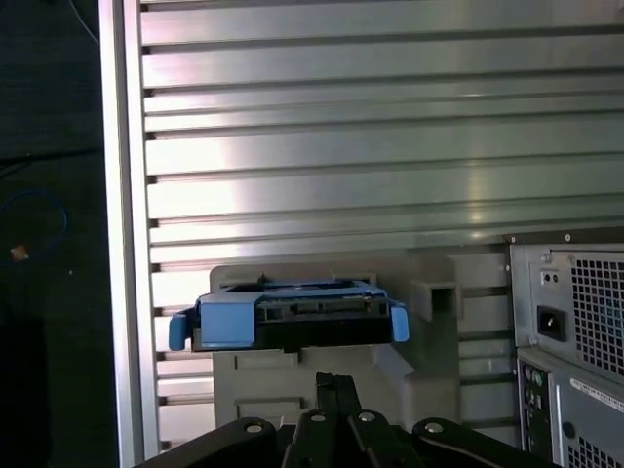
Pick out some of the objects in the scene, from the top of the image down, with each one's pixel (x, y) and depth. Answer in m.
1. gray metal computer case: [567, 288]; 0.292 m
2. blue hard drive caddy: [263, 314]; 0.193 m

